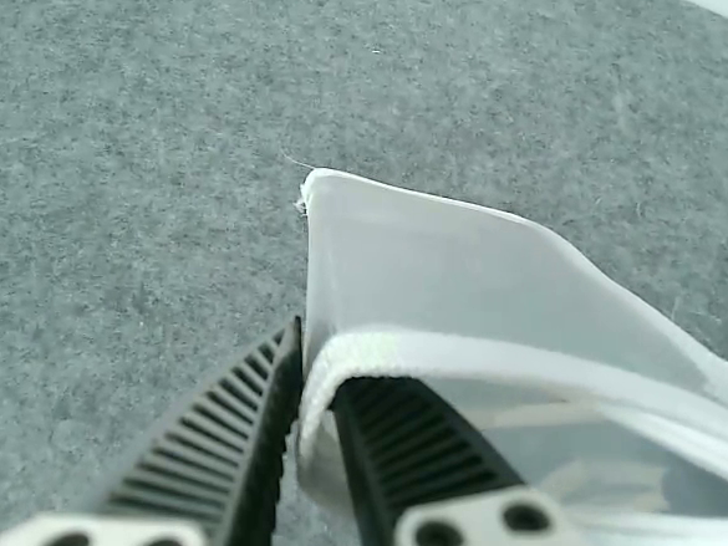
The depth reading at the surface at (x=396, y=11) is 41.6 cm.
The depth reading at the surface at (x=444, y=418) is 9.8 cm.
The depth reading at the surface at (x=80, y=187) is 32.4 cm.
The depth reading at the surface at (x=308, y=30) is 39.6 cm.
